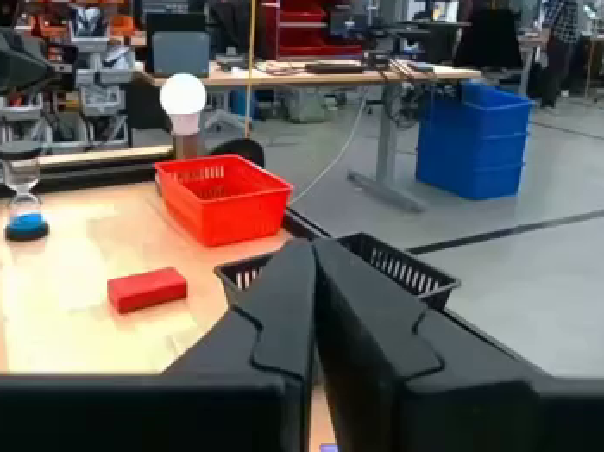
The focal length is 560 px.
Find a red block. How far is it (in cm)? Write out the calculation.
Location: (135, 292)
Edges: (110, 298), (185, 281)
Size in the image = √((185 − 110)² + (298 − 281)²) = 77 px
True size ≈ 6.4 cm
Depth = focal length × true size ÷ size in the image = 560 × 6.4 ÷ 77 = 46.5 cm
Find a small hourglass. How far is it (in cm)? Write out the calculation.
Location: (19, 154)
Edges: (18, 141), (26, 239)
Size in the image = √((26 − 18)² + (239 − 141)²) = 98 px
True size ≈ 10.3 cm
Depth = focal length × true size ÷ size in the image = 560 × 10.3 ÷ 98 = 58.9 cm
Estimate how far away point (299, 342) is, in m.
0.07
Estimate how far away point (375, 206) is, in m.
3.05
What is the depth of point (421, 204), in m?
3.06
